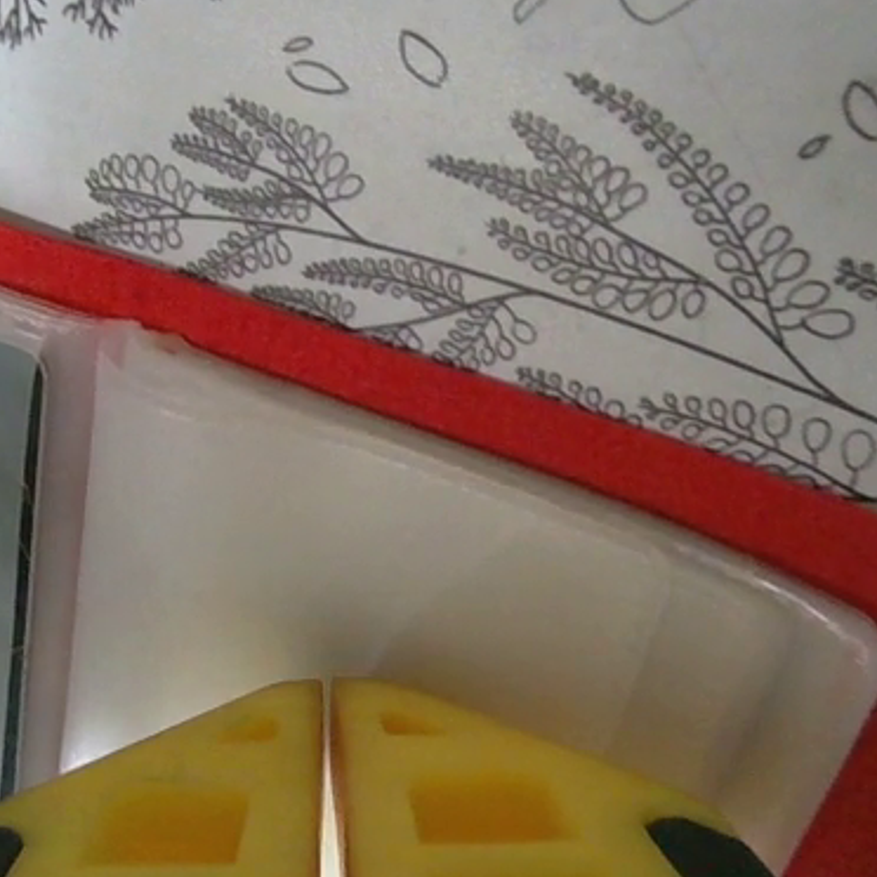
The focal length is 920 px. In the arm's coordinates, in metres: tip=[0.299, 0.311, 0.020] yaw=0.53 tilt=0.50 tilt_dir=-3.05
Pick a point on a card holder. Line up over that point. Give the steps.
Card holder: pixel (246, 496)
Spot straight below the gripper: (359, 684)
Gap right in the image ≈ -0.010 m
Gap up in the image ≈ 0.023 m
Image right, in the arm's axes = (cos(yaw), sin(yaw)) = (cos(0.53), sin(0.53)) = (0.863, 0.506)
Image up, in the arm's axes = (-sin(yaw), cos(yaw)) = (-0.506, 0.863)
Move = gap right × image right + gap up × image up = -0.010 × (0.863, 0.506) + 0.023 × (-0.506, 0.863) = (-0.020, 0.015) m
New position = tip + move = (0.299, 0.311) + (-0.020, 0.015) = (0.279, 0.326) m
Distance to move = √((-0.020)² + 0.015²) = 0.025 m
Lined up before the move (within 0.02 m)? 0.025 ≥ 0.02, so no
